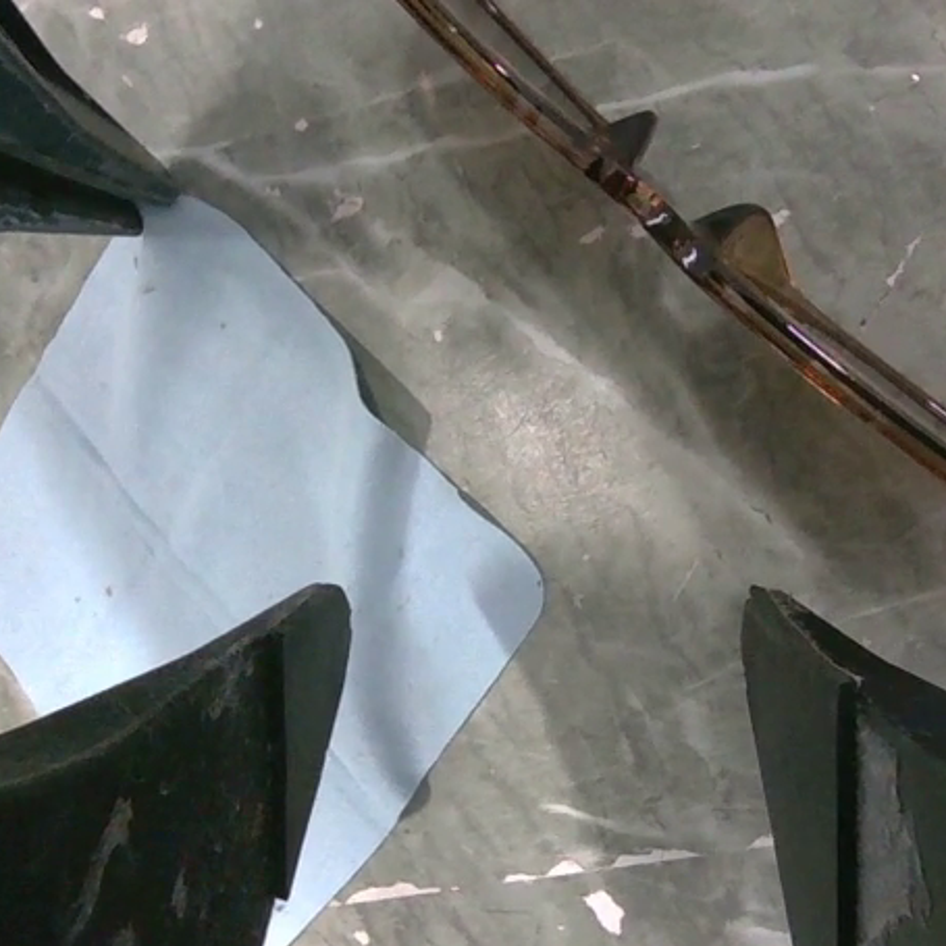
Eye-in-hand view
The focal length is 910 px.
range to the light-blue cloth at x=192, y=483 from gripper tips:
9.7 cm
